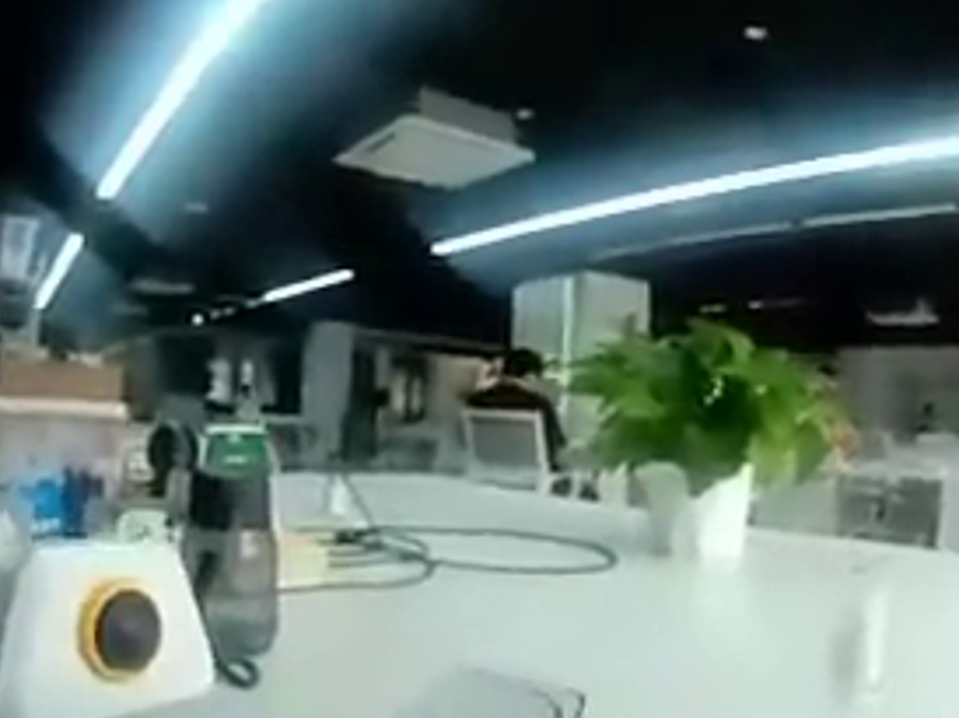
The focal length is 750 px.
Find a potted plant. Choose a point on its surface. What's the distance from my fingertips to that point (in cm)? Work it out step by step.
Where the fingertips would meet: pixel (575, 706), depth ≈ 12.8 cm
Potted plant: pixel (708, 411), depth ≈ 89.1 cm
Forward = object depth - fingertip depth = 89.1 - 12.8 = 76.3 cm
Right of the fingertips ≈ 22.8 cm
Down from the fingertips ≈ -4.4 cm
Straight-line distance = √(forward² + right² + down²) = √(76.3² + 22.8² + (-4.4)²) = 79.8 cm
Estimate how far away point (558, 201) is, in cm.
479.9
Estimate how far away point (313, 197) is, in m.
4.844
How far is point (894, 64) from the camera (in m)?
2.864
